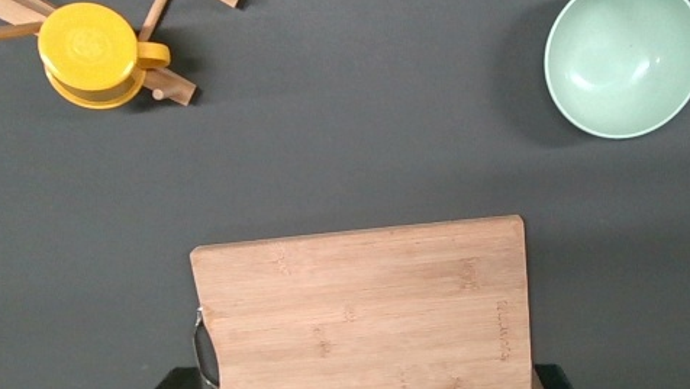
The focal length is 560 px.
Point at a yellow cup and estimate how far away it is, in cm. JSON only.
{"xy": [96, 60], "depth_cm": 41.9}
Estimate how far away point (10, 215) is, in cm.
56.0
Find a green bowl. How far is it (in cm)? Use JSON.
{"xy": [626, 45], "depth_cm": 50.6}
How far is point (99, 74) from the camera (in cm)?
42.1
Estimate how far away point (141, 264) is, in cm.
57.2
